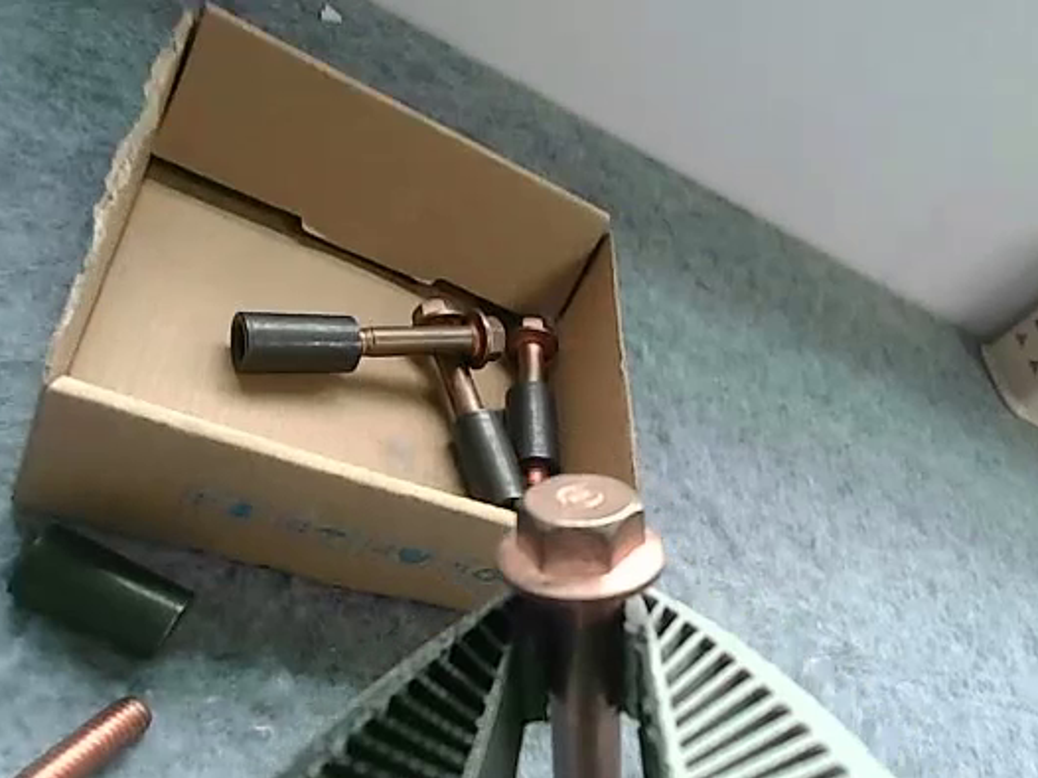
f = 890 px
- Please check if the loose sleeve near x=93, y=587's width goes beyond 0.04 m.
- No.
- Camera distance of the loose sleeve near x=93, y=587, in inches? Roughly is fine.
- I'd say 8 in.
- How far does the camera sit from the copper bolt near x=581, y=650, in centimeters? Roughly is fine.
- I'd say 11 cm.
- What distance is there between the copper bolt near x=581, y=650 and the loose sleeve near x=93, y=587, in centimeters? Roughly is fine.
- It comes to 14 cm.
